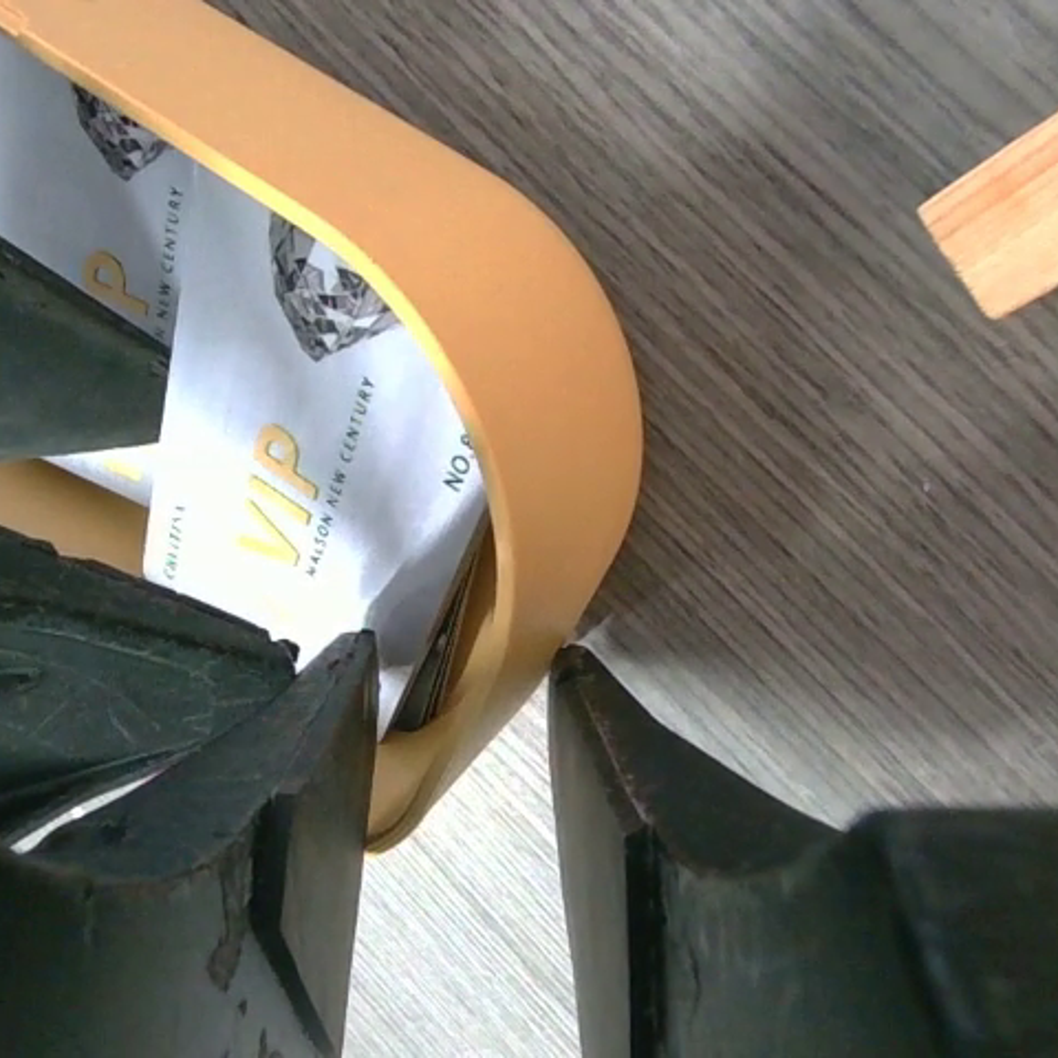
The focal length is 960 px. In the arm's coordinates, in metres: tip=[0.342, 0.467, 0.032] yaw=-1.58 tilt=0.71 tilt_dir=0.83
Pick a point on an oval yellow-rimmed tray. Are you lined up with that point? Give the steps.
Oval yellow-rimmed tray: pixel (481, 276)
Spot straight below the gripper: (460, 656)
Offset right in the image ≈ 0.014 m
Offset up in the image ≈ 0.061 m
Image right, in the arm's axes = (cos(yaw), sin(yaw)) = (cos(-1.58), sin(-1.58)) = (-0.009, -1.000)
Image up, in the arm's axes = (-sin(yaw), cos(yaw)) = (1.000, -0.009)
Move = offset right × image right + offset up × image up = 0.014 × (-0.009, -1.000) + 0.061 × (1.000, -0.009) = (0.061, -0.015) m
New position = tip + move = (0.342, 0.467) + (0.061, -0.015) = (0.403, 0.452) m
Distance to move = √(0.061² + (-0.015)²) = 0.063 m
Lined up (within 0.02 m)? 0.063 ≥ 0.02, so no
